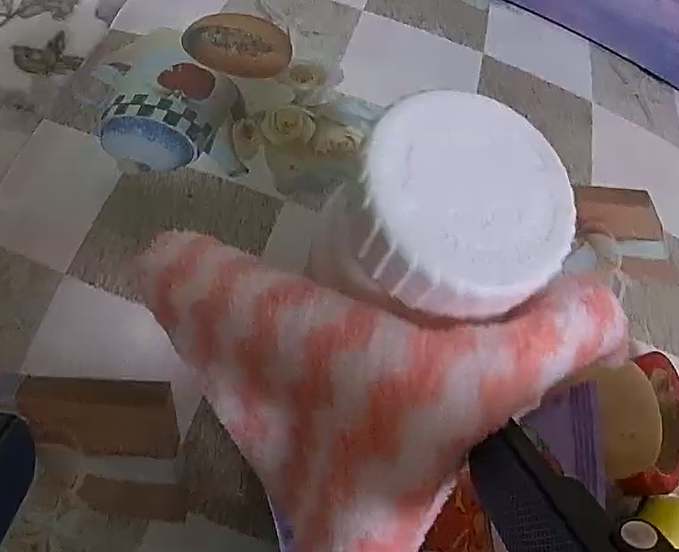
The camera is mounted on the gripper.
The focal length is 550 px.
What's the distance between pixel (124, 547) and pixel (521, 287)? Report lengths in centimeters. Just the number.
15.3
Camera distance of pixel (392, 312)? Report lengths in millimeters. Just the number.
113
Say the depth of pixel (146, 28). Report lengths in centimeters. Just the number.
24.3
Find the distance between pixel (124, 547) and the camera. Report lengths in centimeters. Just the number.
16.3
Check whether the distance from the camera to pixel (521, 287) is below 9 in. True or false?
True
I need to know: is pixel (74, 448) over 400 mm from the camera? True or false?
False
